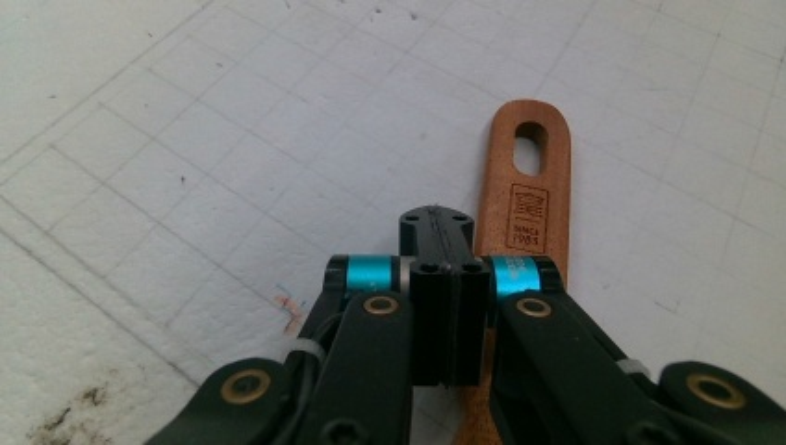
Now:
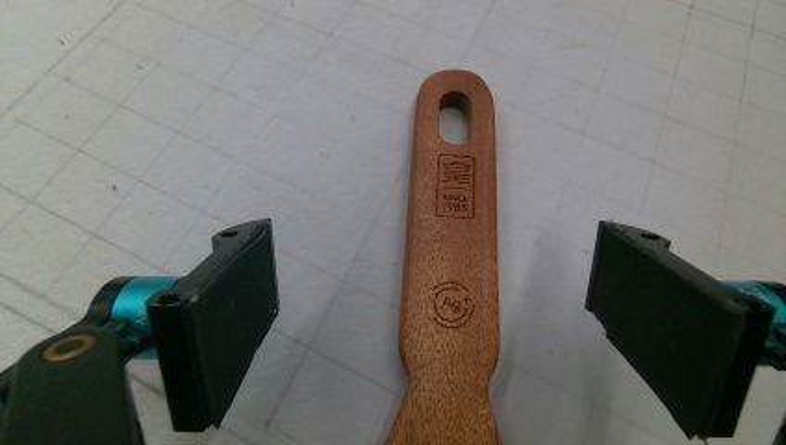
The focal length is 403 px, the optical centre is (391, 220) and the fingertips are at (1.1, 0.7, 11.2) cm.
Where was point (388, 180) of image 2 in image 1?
[454, 204]
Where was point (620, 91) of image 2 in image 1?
[701, 139]
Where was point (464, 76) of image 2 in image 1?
[542, 108]
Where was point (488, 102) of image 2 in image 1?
[565, 136]
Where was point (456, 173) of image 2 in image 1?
[529, 205]
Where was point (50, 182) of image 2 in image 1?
[124, 166]
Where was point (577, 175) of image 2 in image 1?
[652, 221]
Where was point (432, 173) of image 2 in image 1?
[504, 202]
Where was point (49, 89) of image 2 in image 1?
[132, 78]
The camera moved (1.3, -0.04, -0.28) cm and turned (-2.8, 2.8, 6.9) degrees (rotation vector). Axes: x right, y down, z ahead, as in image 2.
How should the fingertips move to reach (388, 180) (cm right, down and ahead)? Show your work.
Match in image 1: (454, 204)
Lens distortion: small
With the camera's turn undone = (454, 204) rotated by (2.8, -2.8, -6.9) degrees = (431, 178)
Parallax in x = 431 − 388 = 43 px
Pixels from centre = 431 − 391 = 40 px
Depth = (focal length × move right − pixels from centre × move ahead) ÷ parallax = (403 × 1.3 − 40 × (-0.28)) ÷ 43 = (523.9 − (-11.2)) ÷ 43 = 535.1 ÷ 43 = 12.4 cm
Right of the camera = (x − centre x) × depth ÷ focal length = (388 − 391) × 12.4 ÷ 403 = -0.1 cm
Down from the camera = (y − centre y) × depth ÷ focal length = (180 − 220) × 12.4 ÷ 403 = -1.2 cm
From the fingertips = (right, down, depth) − fingertips = (-0.1, -1.2, 12.4) − (1.1, 0.7, 11.2) = (-1.2, -1.9, 1.2) cm
Would closing now pinch that exact spot? no
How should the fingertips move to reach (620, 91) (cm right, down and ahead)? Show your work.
Match in image 1: (701, 139)
Lens distortion: small
With the camera's turn undone = (701, 139) rotated by (2.8, -2.8, -6.9) degrees = (662, 87)
Parallax in x = 662 − 620 = 42 px
Pixels from centre = 662 − 391 = 271 px
Depth = (focal length × move right − pixels from centre × move ahead) ÷ parallax = (403 × 1.3 − 271 × (-0.28)) ÷ 42 = (523.9 − (-75.88)) ÷ 42 = 599.78 ÷ 42 = 14.3 cm
Right of the camera = (x − centre x) × depth ÷ focal length = (620 − 391) × 14.3 ÷ 403 = 8.1 cm
Down from the camera = (y − centre y) × depth ÷ focal length = (91 − 220) × 14.3 ÷ 403 = -4.6 cm
From the fingertips = (right, down, depth) − fingertips = (8.1, -4.6, 14.3) − (1.1, 0.7, 11.2) = (7.0, -5.3, 3.1) cm
Would closing now pinch that exact spot? no
